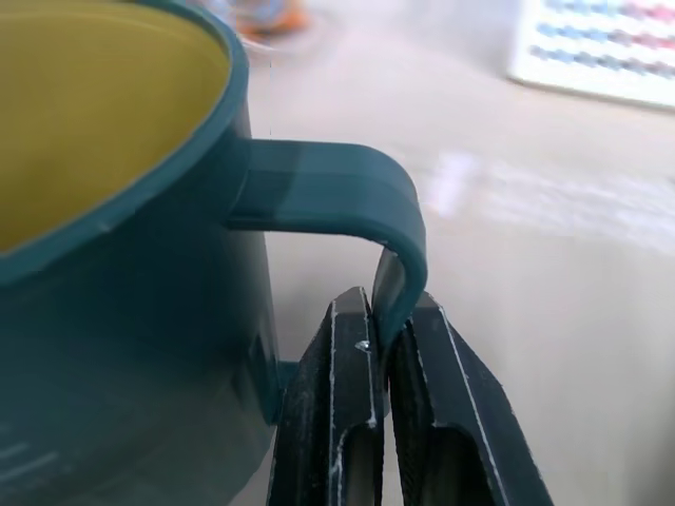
how far behind the spot at pixel (379,200), depth-wise, is the spot at pixel (599,50) (inches)? Just the number.
7.0

the spot at pixel (628,453) vs the spot at pixel (442,404), which is further away
spot at pixel (628,453)

What's the depth of the spot at pixel (323,225) in this frame (inches)? Just the number.
2.4

Distance of the spot at pixel (321,212) from camera < 0.97 inches?
nope

Depth of the spot at pixel (190,33) from the viewer (inches)? Just the number.
2.9

So how far is the spot at pixel (323,225) from the spot at pixel (599,50) (inches)? Just the number.
10.5

